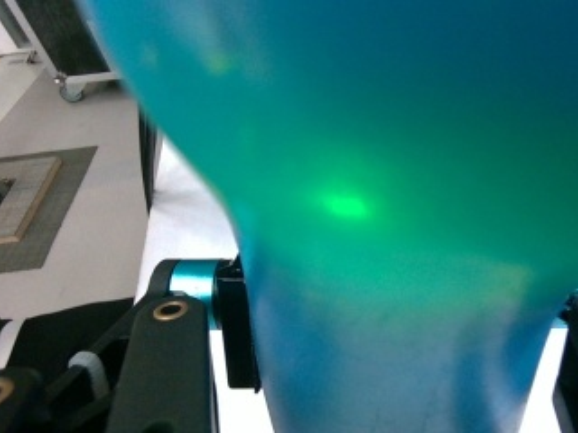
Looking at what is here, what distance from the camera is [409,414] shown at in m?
0.068

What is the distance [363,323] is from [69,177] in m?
2.083

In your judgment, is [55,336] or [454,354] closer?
[454,354]

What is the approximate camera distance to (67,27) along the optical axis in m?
2.138

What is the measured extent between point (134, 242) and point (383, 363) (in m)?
1.572

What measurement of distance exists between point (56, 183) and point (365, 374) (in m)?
2.086

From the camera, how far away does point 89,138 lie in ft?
6.882

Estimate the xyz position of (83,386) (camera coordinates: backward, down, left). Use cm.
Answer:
(-6.8, 2.9, 3.4)

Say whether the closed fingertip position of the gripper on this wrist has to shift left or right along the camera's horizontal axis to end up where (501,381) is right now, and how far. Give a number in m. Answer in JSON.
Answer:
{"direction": "right", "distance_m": 0.019}

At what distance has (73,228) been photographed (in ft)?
5.334

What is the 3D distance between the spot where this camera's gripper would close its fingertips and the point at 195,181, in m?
0.308

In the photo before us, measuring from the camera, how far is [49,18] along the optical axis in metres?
2.096

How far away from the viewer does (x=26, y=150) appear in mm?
2079

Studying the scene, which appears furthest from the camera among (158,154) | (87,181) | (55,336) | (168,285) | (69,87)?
(69,87)

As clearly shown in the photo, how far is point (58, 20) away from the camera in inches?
82.98

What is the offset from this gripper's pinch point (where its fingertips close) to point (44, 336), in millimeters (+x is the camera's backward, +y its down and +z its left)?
(-271, 105, 244)

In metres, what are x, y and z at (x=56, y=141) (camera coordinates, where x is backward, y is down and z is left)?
(-2.108, -0.383, 1.176)

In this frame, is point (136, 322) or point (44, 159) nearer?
point (136, 322)

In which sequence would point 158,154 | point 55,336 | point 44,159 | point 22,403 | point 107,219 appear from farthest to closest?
point 44,159 > point 107,219 > point 158,154 > point 55,336 > point 22,403

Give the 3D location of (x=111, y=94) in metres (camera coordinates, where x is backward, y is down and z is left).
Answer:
(-2.407, -0.719, 1.039)

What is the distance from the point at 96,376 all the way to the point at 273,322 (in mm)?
31

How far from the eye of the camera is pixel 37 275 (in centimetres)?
147.5

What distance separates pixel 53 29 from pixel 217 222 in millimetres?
2331

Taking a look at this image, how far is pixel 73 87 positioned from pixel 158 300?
2.721m

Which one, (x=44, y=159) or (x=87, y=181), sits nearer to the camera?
(x=87, y=181)

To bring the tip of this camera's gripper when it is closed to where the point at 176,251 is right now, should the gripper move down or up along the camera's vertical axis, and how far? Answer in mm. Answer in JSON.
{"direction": "down", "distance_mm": 23}

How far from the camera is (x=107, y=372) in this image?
0.073 metres
